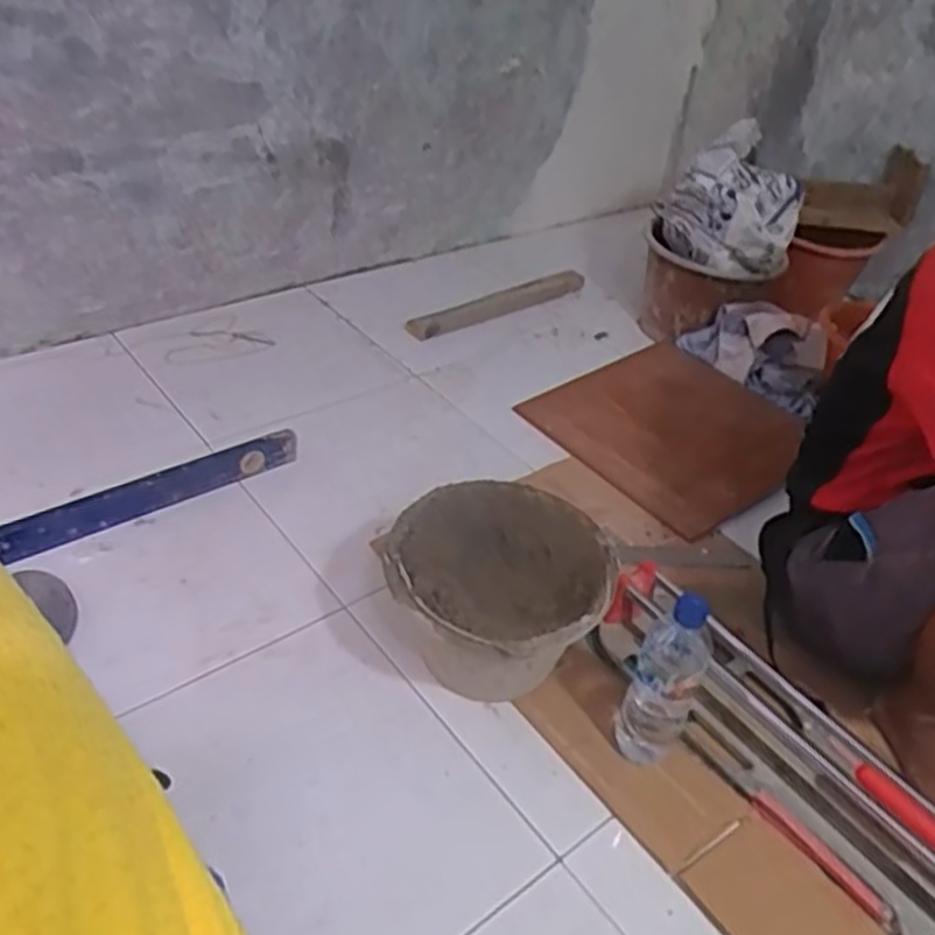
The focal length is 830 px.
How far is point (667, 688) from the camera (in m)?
0.852
